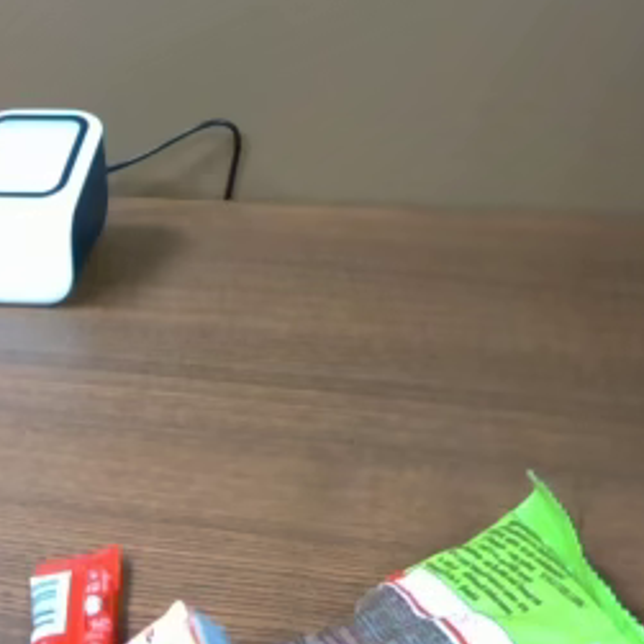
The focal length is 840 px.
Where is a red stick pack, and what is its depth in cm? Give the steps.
Pixel: (75, 583)
Edges: (30, 615), (115, 618)
Span in the image = sqrt((115 - 30)**2 + (618 - 615)**2) = 85 px
Actual span ~ 3.1 cm
Distance from the camera = focal length * actual span / span in the image = 840 * 3.1 / 85 = 30.6 cm
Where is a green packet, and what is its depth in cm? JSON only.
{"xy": [491, 619], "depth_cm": 26.5}
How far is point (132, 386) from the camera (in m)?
0.432
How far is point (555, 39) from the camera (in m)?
0.564
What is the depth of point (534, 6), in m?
0.557
